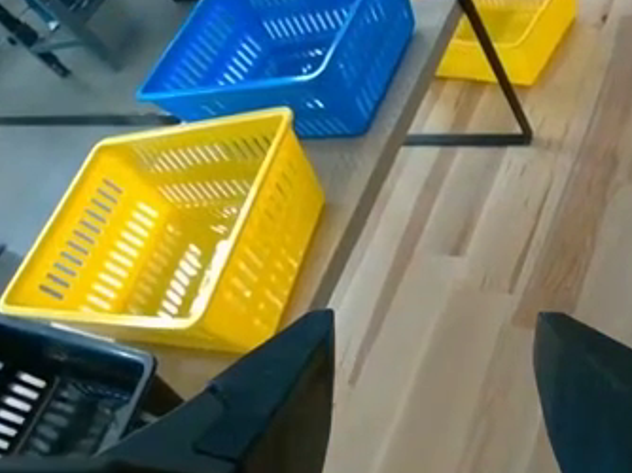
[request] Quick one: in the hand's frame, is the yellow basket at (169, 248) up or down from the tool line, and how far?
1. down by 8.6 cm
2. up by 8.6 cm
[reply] 1
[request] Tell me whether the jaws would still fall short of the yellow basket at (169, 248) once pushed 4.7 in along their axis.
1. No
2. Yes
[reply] 2
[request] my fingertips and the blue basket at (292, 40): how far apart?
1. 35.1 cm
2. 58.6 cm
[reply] 1
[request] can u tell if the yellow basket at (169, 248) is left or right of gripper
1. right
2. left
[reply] 2
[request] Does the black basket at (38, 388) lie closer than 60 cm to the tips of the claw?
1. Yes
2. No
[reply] 1
